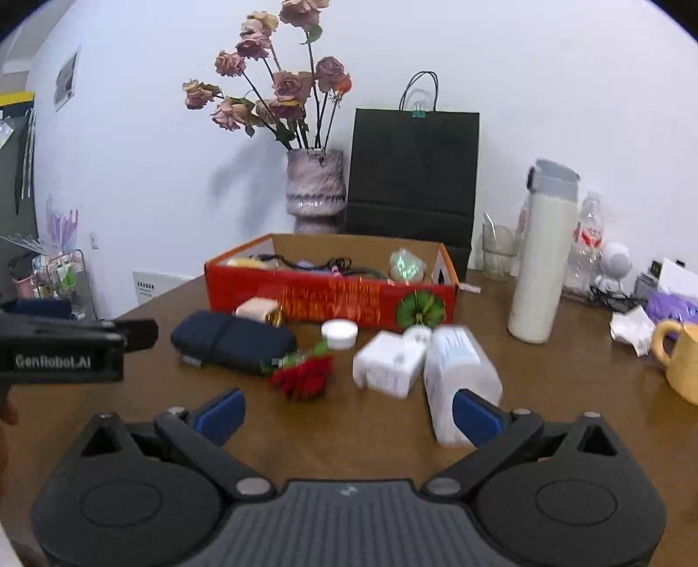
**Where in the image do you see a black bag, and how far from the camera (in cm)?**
(412, 170), 55.9 centimeters

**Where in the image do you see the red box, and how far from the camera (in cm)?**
(332, 301), 38.6 centimeters

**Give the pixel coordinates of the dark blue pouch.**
(231, 340)

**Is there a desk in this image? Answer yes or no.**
yes

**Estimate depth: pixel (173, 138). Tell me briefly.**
Roughly 83.8 centimeters.

